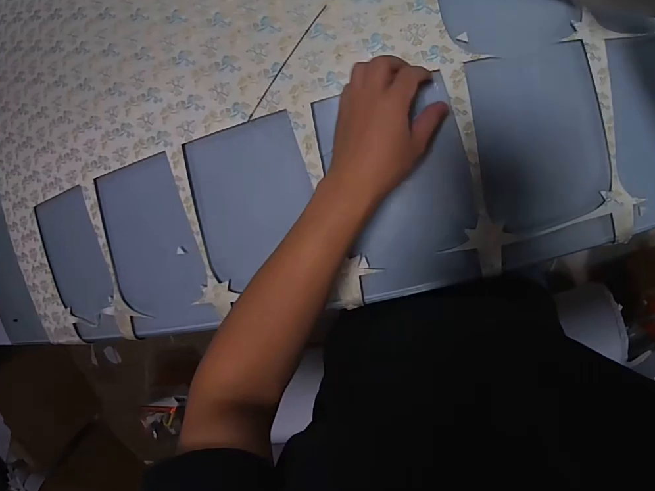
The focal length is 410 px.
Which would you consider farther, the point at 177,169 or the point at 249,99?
the point at 177,169

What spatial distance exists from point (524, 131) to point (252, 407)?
1.361 feet

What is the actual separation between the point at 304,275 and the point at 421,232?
18.5cm

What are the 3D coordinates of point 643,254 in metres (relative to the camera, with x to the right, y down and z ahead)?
(1.113, 0.064, 1.121)

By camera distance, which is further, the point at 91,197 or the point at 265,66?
the point at 91,197

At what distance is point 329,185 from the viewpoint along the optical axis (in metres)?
0.37

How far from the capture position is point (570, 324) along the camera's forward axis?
96.6cm

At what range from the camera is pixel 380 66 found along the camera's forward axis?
0.36 meters

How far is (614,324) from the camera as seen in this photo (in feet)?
3.18

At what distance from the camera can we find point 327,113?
459mm

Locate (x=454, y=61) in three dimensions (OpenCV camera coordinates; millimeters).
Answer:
(140, -208, 408)

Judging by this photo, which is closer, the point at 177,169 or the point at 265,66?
the point at 265,66

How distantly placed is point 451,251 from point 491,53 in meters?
0.24

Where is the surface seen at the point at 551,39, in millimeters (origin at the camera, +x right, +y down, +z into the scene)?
(261, -245, 381)

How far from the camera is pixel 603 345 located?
3.103ft

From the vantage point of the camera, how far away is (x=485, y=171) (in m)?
0.44

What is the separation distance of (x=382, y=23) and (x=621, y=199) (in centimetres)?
37.0

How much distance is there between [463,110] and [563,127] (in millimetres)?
127

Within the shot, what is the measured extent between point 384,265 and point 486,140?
0.20m

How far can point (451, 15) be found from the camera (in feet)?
1.30

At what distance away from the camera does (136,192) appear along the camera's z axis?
1.766 ft
